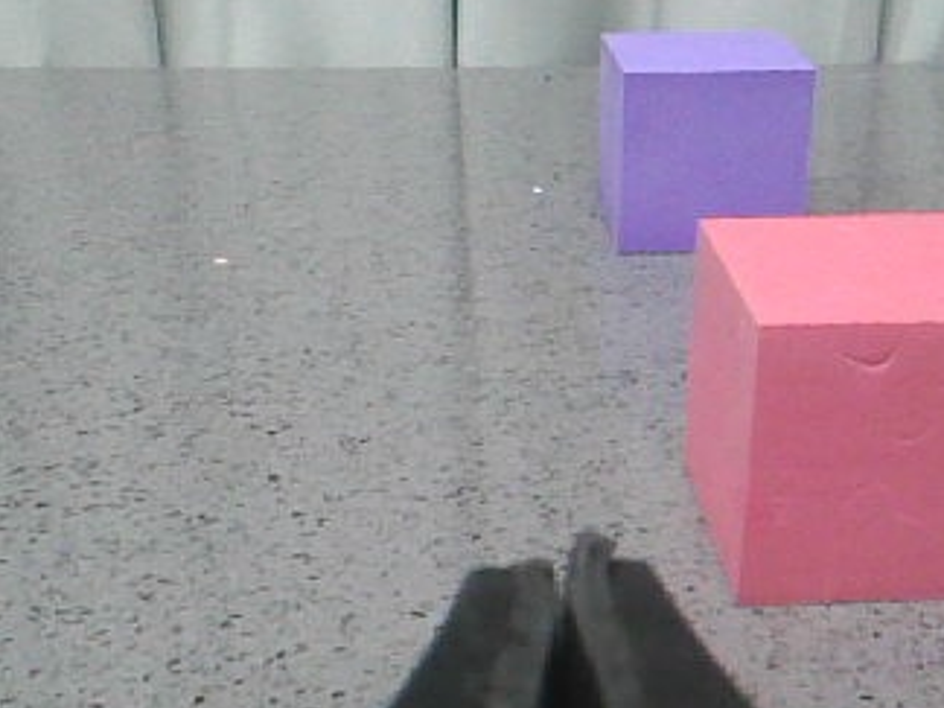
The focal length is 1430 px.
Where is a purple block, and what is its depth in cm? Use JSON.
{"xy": [706, 112], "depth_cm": 44.6}
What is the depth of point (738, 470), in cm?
27.6
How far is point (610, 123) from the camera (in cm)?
47.7
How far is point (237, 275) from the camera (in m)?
0.45
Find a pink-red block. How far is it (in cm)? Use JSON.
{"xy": [881, 359], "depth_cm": 26.1}
